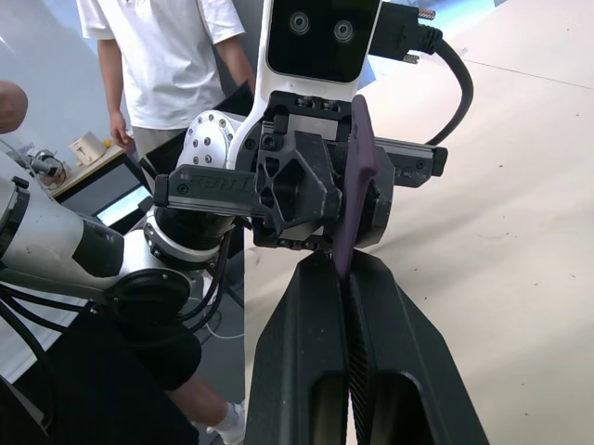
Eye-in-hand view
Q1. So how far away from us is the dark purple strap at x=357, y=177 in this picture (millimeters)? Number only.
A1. 72

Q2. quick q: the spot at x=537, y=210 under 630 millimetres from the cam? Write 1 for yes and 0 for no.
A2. 1

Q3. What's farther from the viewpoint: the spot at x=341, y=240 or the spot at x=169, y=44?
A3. spot at x=169, y=44

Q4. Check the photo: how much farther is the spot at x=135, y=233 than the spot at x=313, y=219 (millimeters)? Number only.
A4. 226

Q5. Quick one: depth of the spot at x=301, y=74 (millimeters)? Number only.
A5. 152

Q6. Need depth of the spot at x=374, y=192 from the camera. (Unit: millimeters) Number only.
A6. 87

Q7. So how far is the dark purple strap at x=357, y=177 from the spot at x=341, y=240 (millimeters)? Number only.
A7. 15

